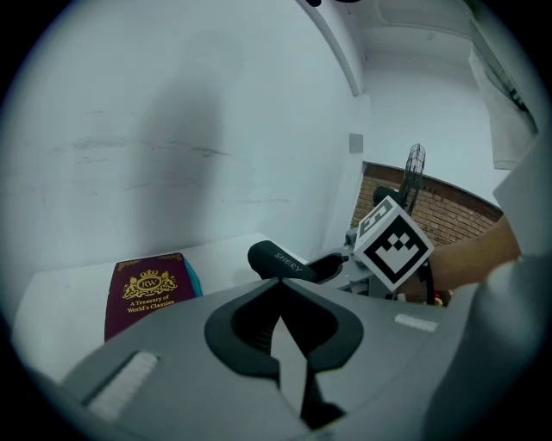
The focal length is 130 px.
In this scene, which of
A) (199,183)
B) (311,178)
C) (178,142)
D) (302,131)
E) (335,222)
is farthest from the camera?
(335,222)

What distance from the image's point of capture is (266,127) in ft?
1.341

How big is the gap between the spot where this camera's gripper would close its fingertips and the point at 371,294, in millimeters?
107

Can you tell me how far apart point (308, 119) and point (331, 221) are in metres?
1.113

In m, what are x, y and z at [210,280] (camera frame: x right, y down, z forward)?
(-0.150, 0.135, 0.257)

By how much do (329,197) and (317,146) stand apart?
513 mm

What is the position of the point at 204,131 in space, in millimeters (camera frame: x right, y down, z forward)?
(-188, -231, 274)

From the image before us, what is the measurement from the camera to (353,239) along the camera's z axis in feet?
0.529

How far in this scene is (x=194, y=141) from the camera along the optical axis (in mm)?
266

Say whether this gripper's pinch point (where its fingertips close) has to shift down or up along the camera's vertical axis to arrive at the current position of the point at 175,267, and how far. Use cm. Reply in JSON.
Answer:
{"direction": "down", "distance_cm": 3.9}

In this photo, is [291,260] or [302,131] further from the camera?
[302,131]

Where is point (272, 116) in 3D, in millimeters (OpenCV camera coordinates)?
(-16, -383, 406)

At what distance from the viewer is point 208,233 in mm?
382

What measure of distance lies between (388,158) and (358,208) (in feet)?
2.116

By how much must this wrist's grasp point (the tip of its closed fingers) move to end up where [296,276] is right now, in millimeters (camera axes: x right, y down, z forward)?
(20, 29, 72)

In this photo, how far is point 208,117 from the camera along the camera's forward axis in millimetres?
264

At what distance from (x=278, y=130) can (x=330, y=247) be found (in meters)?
1.440

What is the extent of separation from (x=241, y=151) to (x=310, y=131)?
0.435 meters

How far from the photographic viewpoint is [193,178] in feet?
0.986

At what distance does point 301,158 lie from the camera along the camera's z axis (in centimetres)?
61.8

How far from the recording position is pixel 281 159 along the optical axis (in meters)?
0.522

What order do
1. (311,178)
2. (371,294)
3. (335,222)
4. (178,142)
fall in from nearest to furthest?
(371,294), (178,142), (311,178), (335,222)

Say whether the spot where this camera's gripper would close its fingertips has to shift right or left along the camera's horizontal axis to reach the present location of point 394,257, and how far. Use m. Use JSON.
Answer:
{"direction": "right", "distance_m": 0.102}

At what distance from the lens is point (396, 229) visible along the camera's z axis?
0.095m

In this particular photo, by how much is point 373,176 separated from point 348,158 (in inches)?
14.48

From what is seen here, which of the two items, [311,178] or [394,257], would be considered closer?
[394,257]

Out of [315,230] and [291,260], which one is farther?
[315,230]
